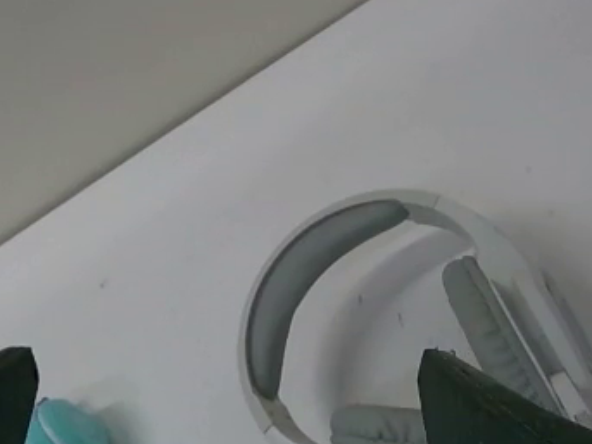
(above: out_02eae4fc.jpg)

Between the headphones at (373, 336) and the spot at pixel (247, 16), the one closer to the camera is the headphones at (373, 336).
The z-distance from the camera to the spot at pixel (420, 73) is 58 centimeters.
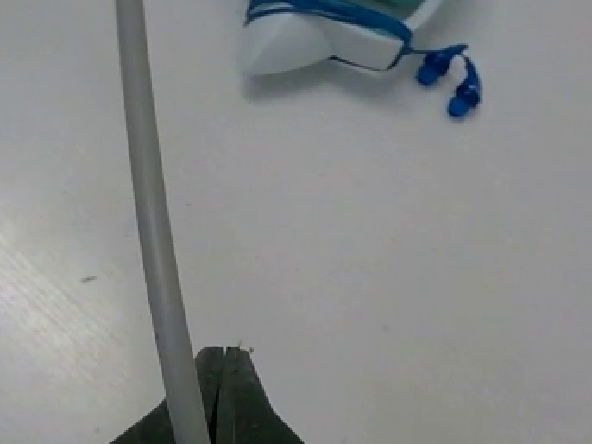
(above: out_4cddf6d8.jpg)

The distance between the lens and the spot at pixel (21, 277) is 32 centimeters.
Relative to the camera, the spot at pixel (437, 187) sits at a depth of 39 centimeters.
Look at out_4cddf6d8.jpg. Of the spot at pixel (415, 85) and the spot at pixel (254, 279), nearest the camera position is the spot at pixel (254, 279).
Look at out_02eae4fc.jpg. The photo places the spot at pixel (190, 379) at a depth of 53 centimeters.
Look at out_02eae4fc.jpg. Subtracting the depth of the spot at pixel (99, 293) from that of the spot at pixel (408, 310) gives -17 centimeters.
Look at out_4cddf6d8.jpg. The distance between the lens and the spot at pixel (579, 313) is 38 centimeters.
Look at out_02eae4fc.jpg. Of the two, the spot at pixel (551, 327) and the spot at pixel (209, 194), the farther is the spot at pixel (209, 194).
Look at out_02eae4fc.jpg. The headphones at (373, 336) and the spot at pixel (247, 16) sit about 33 centimeters from each other.
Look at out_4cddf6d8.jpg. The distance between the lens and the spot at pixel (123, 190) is 34 centimeters.
